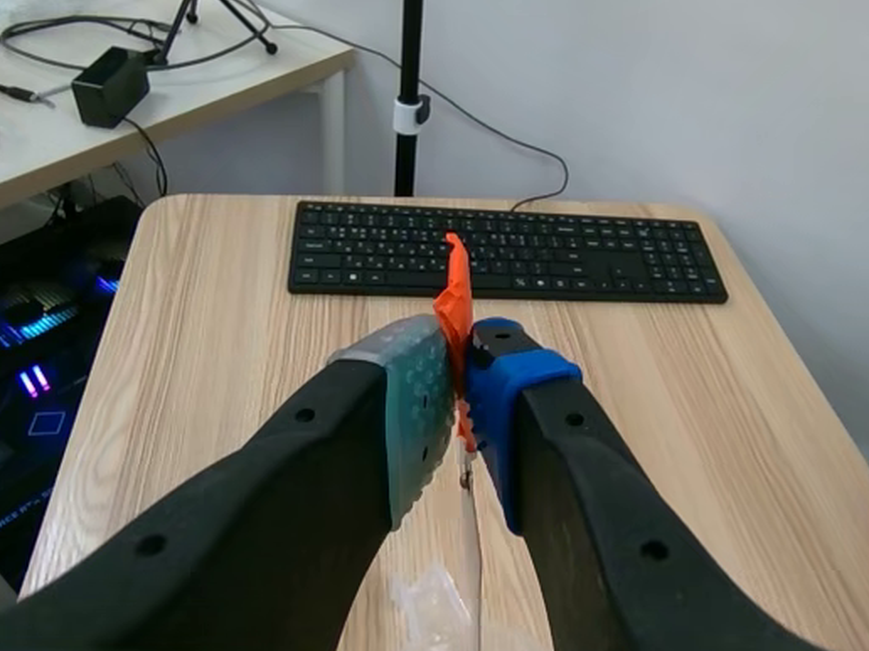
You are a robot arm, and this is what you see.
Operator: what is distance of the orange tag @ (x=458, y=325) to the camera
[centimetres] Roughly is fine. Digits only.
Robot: 13
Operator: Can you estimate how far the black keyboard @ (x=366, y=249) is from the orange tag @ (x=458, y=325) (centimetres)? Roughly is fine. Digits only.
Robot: 50
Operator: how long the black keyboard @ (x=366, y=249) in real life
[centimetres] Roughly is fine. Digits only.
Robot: 41
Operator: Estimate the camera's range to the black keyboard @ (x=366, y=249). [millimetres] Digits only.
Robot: 603
